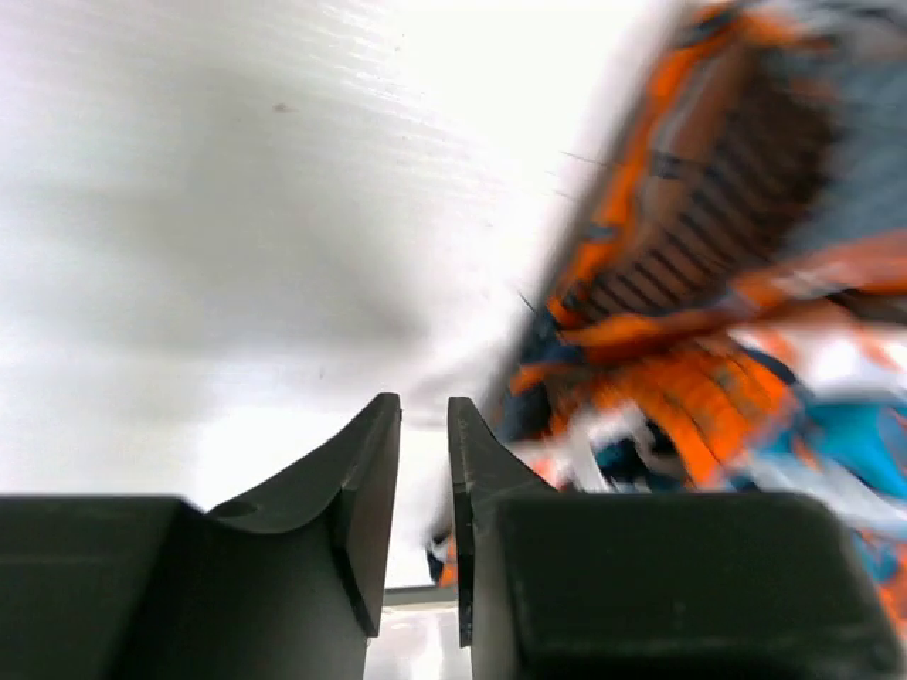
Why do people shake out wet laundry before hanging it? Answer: To reduce wrinkles.
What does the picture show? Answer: A dark two-jawed gripper is above a pale, smooth surface, with crumpled, colourful patterned fabric to the right.
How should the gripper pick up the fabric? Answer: Pinch a raised fold gently.
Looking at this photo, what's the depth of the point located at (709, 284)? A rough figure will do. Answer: around 143 millimeters
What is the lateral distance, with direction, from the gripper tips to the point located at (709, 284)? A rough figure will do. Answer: right 72 millimeters
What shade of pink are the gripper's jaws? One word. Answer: Black
